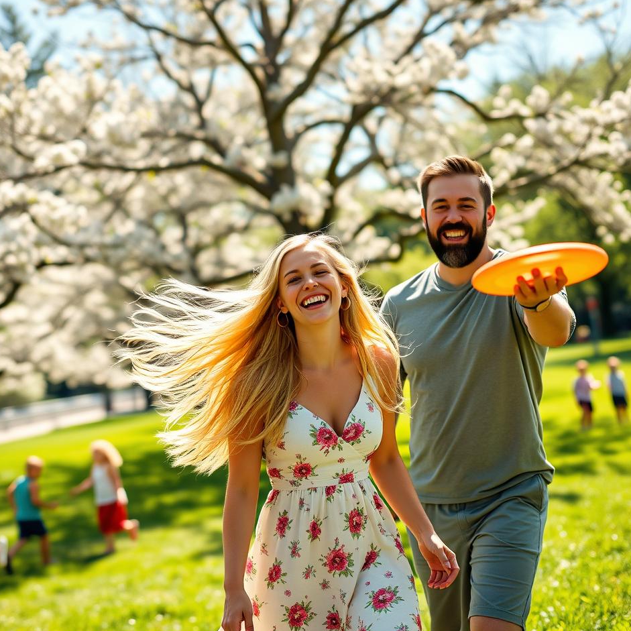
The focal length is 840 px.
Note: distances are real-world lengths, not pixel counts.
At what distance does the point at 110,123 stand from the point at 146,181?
624 cm

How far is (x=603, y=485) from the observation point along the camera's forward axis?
1106 cm

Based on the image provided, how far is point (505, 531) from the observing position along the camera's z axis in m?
3.44

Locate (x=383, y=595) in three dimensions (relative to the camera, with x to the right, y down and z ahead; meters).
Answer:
(0.26, 1.06, 3.18)

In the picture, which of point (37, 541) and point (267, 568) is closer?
point (267, 568)

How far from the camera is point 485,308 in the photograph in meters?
3.76

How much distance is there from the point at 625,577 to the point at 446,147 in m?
12.0

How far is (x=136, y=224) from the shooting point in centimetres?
1610

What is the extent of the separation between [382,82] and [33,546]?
9.00 meters

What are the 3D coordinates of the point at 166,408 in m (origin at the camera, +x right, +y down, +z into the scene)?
(-0.73, 0.46, 4.12)

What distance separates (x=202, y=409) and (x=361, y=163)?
37.9ft

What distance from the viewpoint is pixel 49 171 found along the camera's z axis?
11054 mm

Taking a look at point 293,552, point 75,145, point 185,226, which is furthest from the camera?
point 185,226

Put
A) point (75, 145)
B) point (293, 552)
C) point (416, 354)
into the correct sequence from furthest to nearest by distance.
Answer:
1. point (75, 145)
2. point (416, 354)
3. point (293, 552)

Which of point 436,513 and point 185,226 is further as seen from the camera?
point 185,226

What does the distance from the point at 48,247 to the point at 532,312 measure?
11.6 meters

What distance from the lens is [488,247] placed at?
3.95m

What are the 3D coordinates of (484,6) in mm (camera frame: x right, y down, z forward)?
(2756, -5043, 13707)

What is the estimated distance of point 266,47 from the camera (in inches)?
564

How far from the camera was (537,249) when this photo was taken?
3104 millimetres

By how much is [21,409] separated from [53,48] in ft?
107

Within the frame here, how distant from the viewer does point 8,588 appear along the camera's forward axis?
34.2ft

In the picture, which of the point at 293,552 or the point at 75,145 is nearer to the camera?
the point at 293,552
